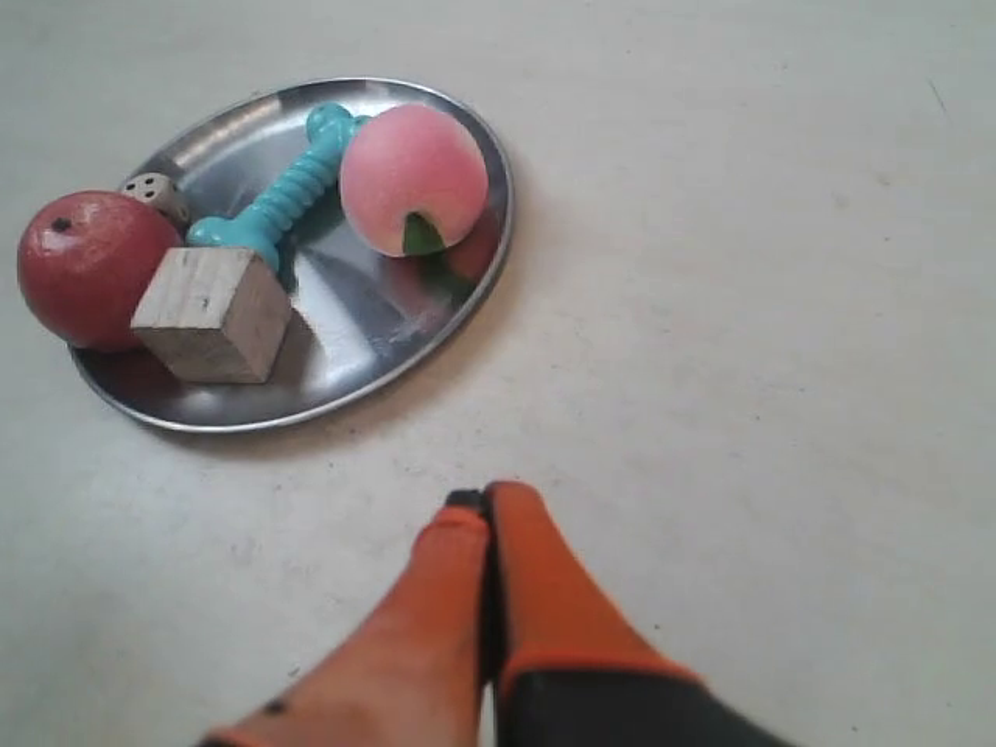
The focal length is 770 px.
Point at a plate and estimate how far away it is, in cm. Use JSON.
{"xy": [371, 312], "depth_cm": 40.6}
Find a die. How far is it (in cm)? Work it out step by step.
Location: (150, 187)
Edge pixels: (134, 178), (189, 212)
Size in the image = √((189 − 134)² + (212 − 178)²) = 65 px
Actual size ≈ 3.9 cm
Depth = focal length × actual size ÷ size in the image = 770 × 3.9 ÷ 65 = 46.2 cm
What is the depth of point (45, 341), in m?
0.44
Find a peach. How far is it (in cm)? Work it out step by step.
Location: (413, 178)
Edge pixels: (389, 111), (436, 251)
Size in the image = √((436 − 389)² + (251 − 111)²) = 148 px
Actual size ≈ 7.4 cm
Depth = focal length × actual size ÷ size in the image = 770 × 7.4 ÷ 148 = 38.5 cm
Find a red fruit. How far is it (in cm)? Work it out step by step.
Location: (91, 249)
Edge pixels: (62, 337), (119, 194)
Size in the image = √((119 − 62)² + (337 − 194)²) = 154 px
Actual size ≈ 7.7 cm
Depth = focal length × actual size ÷ size in the image = 770 × 7.7 ÷ 154 = 38.5 cm
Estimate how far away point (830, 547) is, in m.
0.29
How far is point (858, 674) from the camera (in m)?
0.27
